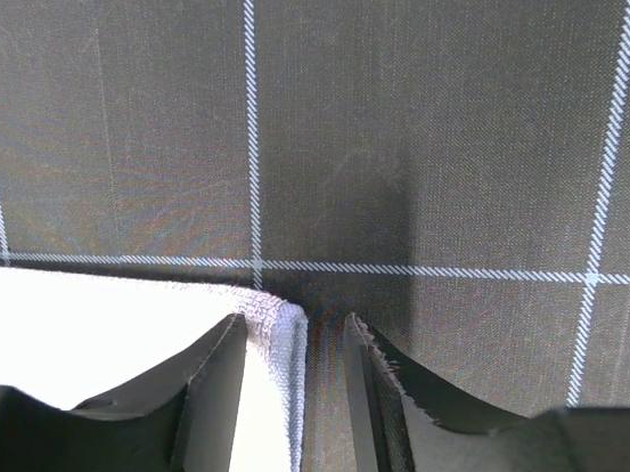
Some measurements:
my fingertips and the towel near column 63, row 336: how far apart?
Options: 7.0 inches | 3.8 inches
=> 3.8 inches
